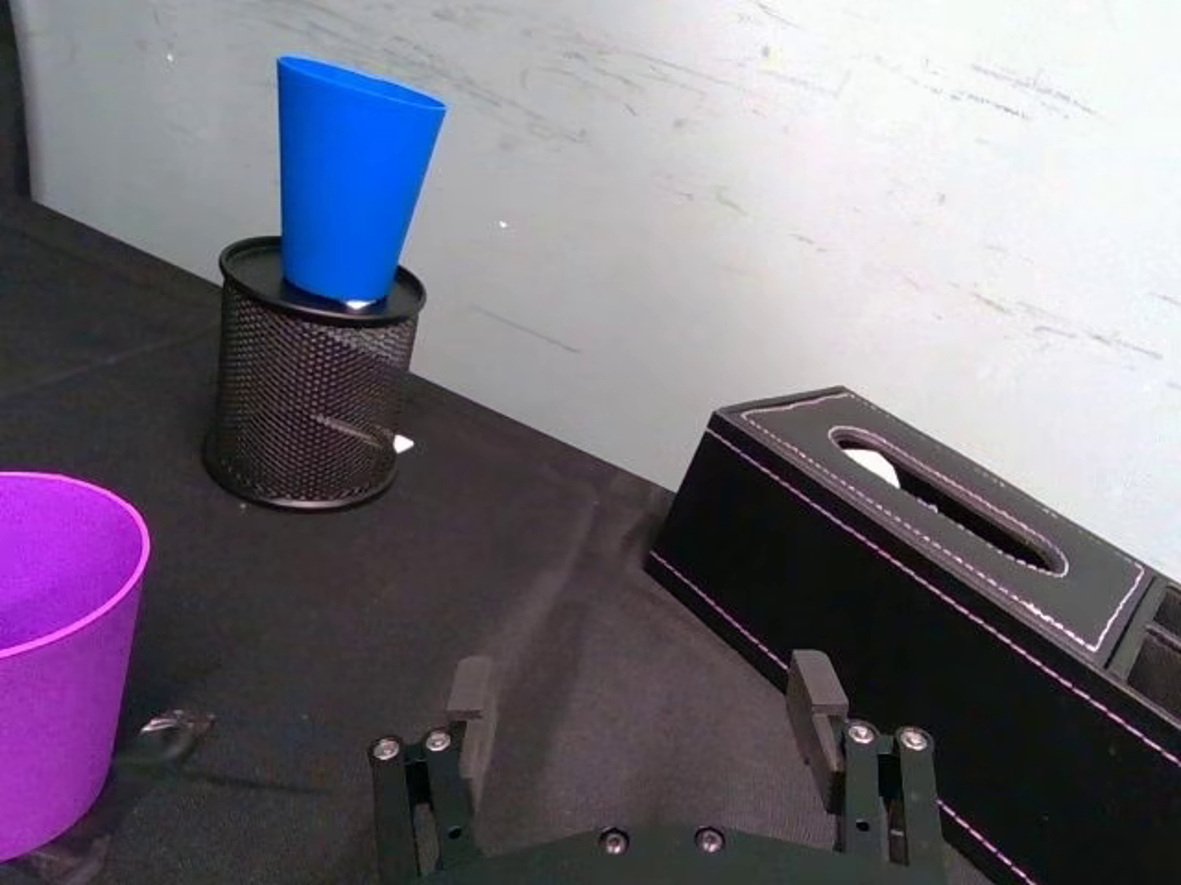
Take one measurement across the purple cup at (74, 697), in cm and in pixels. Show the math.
Real size ≈ 8.9 cm
Endpoints: (74, 480), (74, 821)
Size in pixels = 821 − 480 = 341 px
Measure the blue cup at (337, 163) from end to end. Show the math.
Real size ≈ 9.3 cm
Endpoints: (300, 285), (365, 76)
Size in pixels = √((365 − 300)² + (285 − 76)²) = 219 px
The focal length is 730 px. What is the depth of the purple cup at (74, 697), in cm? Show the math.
Distance = focal length × real size ÷ size in pixels = 730 × 8.9 ÷ 341 = 19.1 cm
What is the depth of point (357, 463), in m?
0.332
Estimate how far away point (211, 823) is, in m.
0.203
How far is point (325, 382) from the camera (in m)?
0.298
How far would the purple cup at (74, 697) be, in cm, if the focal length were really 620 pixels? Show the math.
Distance = focal length × real size ÷ size in pixels = 620 × 8.9 ÷ 341 = 16.2 cm
